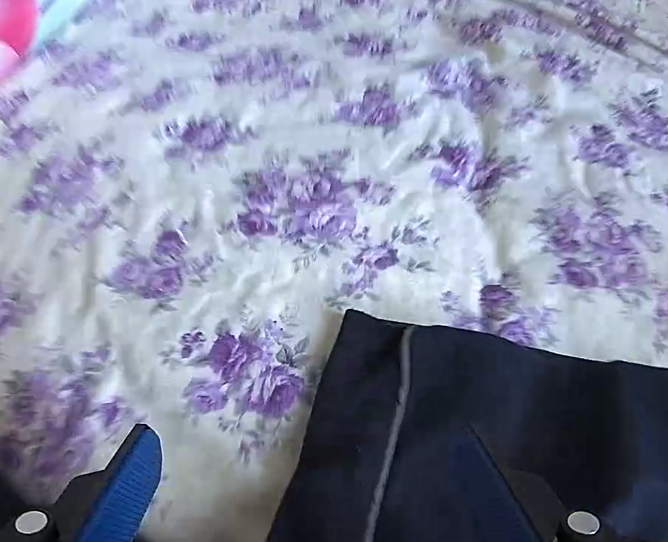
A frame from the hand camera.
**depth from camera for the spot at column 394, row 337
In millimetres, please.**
About 168 mm.

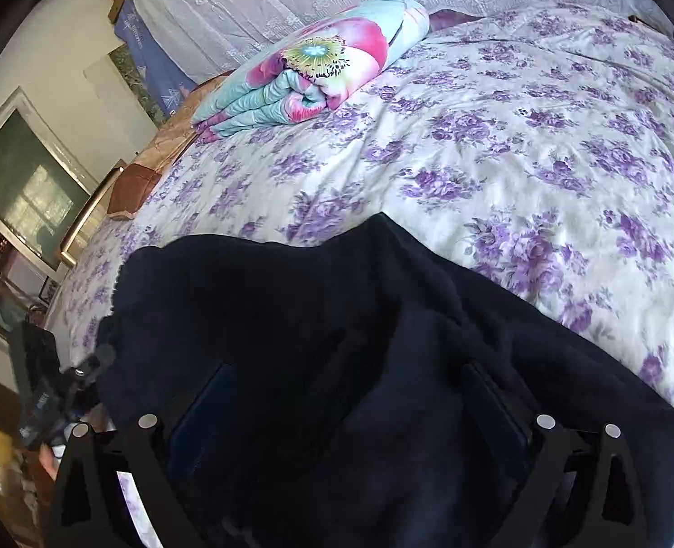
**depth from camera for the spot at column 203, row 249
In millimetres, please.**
About 201 mm.

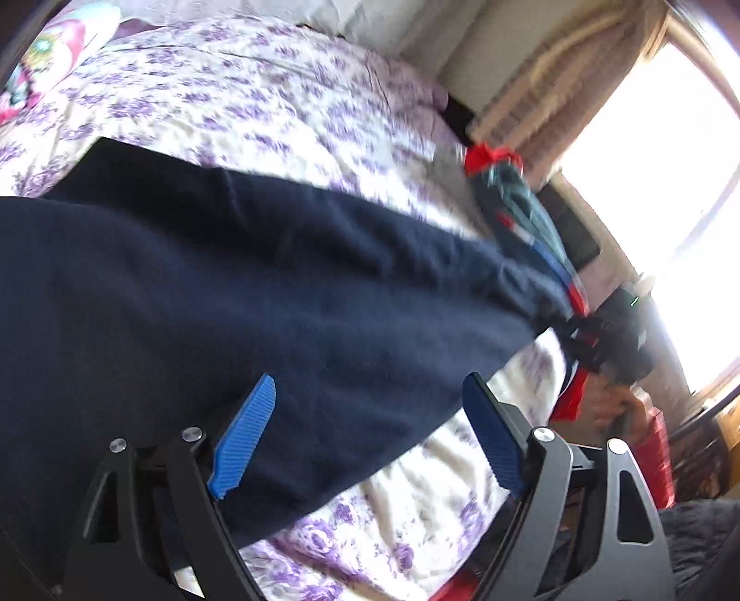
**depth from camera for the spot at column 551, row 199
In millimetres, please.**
About 726 mm.

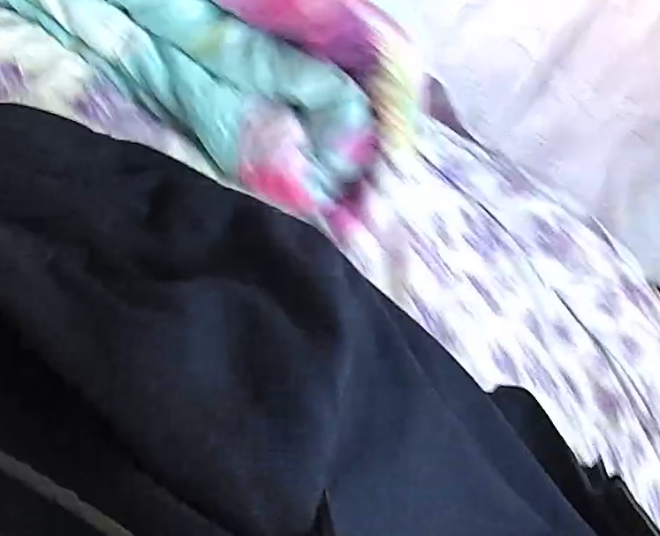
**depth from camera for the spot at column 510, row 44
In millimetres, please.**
About 654 mm.

